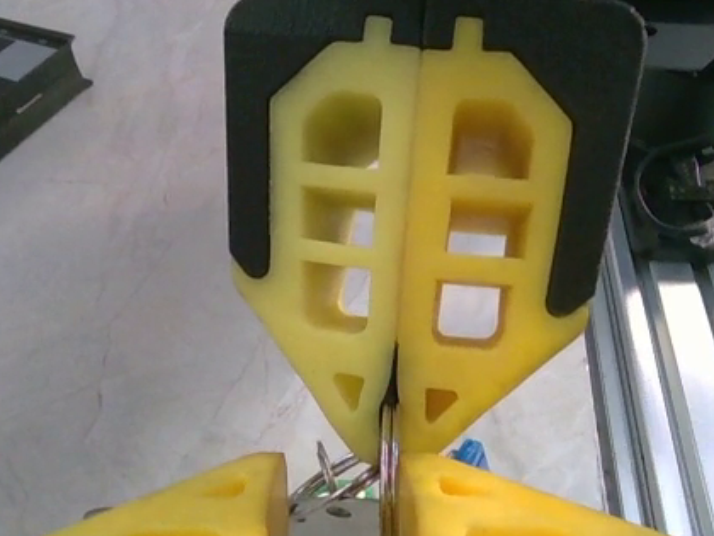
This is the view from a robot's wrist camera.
(1) How far away does the spot at pixel <259, 295> sit from the point where this was shot? Tell me briefly.
Solution: Approximately 0.098 metres.
(2) Ranking the spot at pixel <655, 421> and the spot at pixel <696, 206> by distance from the camera, which comes out farther? Tell me briefly.
Solution: My answer is the spot at pixel <696, 206>.
(3) What is the depth value of the spot at pixel <339, 184>? Tell me briefly.
Solution: It's 0.091 metres away.
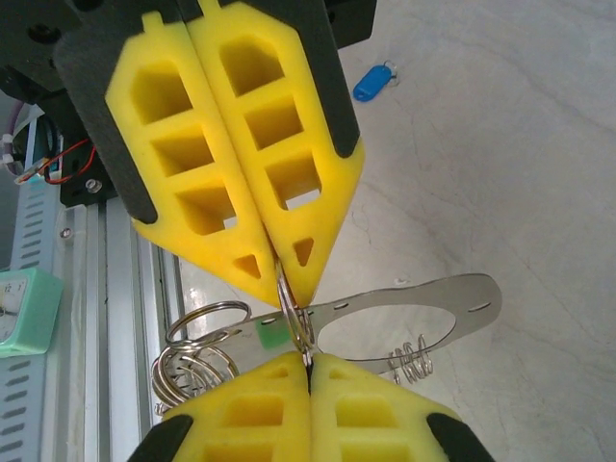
(4) How far away does the spot at pixel <552, 207> sit from the point where this was shot? Tell me briefly.
Solution: Approximately 0.290 metres.
(5) Ranking the spot at pixel <426, 152> and the spot at pixel <519, 248> by distance from the camera, which comes out farther? Tell me briefly.
Solution: My answer is the spot at pixel <426, 152>.
(6) What is the depth value of the spot at pixel <567, 297>? Tell me briefly.
Solution: It's 0.258 metres away.
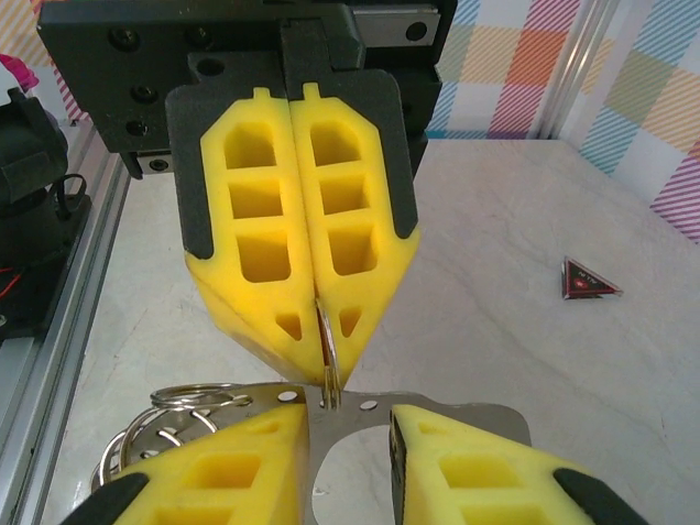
(7) How far away does the spot at pixel <20, 341> sit from the point where this was shot? Tell me briefly.
Solution: Approximately 0.339 metres.
(8) Ranking the spot at pixel <90, 434> and the spot at pixel <141, 477> by distance from the camera, which comes out farther? Tell me briefly.
Solution: My answer is the spot at pixel <90, 434>.
(9) What is the depth value of the spot at pixel <152, 120>? Tell me briefly.
Solution: It's 0.116 metres away.
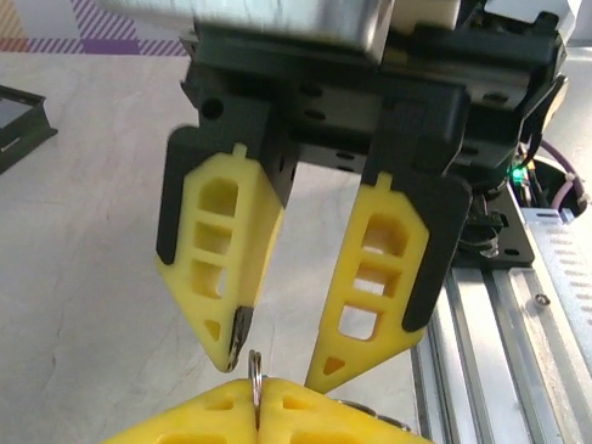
(10) How far away does the spot at pixel <285, 245> sit from the point where this was shot? Tell me briefly.
Solution: Approximately 0.387 metres.
(11) Ranking the spot at pixel <49, 361> and the spot at pixel <230, 308> by distance from the camera, which comes out farther? Tell me briefly.
Solution: My answer is the spot at pixel <49, 361>.
(12) What is the depth value of the spot at pixel <113, 50>? Tell me briefly.
Solution: It's 0.700 metres away.
